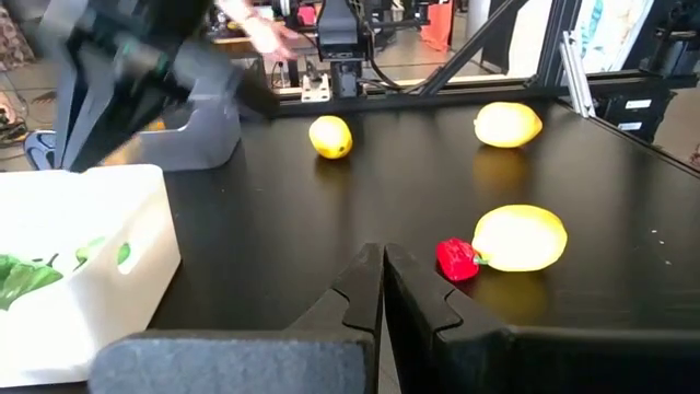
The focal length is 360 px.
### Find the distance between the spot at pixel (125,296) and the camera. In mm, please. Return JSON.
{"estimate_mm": 219}

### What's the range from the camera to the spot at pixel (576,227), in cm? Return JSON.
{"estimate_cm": 32.2}

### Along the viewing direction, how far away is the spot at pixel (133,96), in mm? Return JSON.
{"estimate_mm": 199}

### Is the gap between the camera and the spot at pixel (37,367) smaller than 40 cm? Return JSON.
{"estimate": true}

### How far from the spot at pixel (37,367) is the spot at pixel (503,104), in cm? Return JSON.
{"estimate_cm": 49.6}

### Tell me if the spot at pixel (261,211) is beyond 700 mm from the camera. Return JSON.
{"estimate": false}

